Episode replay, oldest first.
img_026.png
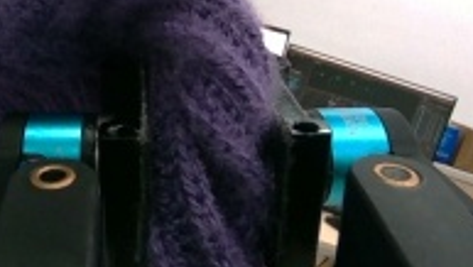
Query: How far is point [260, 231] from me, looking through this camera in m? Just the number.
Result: 0.09
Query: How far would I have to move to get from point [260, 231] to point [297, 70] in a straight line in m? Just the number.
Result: 1.82
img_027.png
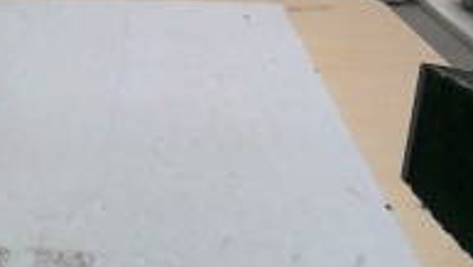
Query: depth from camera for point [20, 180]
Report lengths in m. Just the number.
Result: 0.23
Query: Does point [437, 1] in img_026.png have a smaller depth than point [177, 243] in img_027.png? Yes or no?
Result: no
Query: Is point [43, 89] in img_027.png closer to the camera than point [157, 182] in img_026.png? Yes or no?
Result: no
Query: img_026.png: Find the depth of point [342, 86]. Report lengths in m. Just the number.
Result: 1.88
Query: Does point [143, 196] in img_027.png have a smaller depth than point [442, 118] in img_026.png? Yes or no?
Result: yes
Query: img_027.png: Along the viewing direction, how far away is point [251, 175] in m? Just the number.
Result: 0.25
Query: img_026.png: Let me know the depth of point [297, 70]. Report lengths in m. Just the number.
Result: 1.88
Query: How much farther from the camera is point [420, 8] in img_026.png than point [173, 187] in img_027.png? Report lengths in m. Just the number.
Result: 2.86
